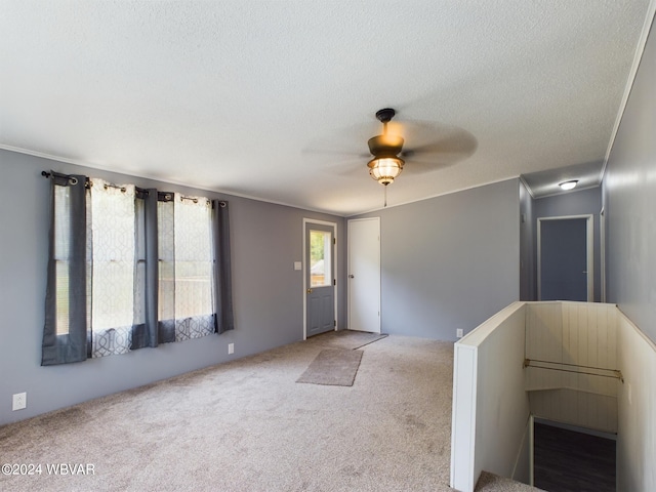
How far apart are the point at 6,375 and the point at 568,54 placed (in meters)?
4.52

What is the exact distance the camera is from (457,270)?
5.27 metres

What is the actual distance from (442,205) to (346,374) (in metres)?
3.17

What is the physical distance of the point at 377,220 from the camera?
6.18 m

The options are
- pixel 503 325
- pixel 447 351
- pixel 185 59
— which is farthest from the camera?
pixel 447 351

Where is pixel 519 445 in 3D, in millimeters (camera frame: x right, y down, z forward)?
(1946, 2029, 3350)

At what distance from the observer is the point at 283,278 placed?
523 centimetres

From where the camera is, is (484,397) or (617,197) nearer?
(484,397)

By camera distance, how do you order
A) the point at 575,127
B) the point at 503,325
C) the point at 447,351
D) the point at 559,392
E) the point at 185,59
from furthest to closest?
the point at 447,351 > the point at 559,392 > the point at 575,127 > the point at 503,325 > the point at 185,59

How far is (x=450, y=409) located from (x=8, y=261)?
3.90 m

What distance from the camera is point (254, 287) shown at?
4.74 metres

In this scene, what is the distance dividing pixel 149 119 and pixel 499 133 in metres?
2.94

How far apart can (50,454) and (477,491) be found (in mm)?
2773

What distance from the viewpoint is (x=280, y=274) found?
5180mm

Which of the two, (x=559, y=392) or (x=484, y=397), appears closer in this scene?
(x=484, y=397)

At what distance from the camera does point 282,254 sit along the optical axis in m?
5.22

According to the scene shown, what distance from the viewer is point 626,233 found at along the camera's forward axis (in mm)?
2658

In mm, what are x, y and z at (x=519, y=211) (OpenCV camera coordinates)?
(2725, -490, 4691)

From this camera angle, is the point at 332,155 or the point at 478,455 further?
the point at 332,155

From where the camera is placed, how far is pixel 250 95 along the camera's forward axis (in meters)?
2.11

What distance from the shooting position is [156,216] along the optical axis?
350 cm

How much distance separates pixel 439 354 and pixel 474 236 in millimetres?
1881

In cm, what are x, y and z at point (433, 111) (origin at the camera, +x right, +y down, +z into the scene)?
(79, -101, 246)
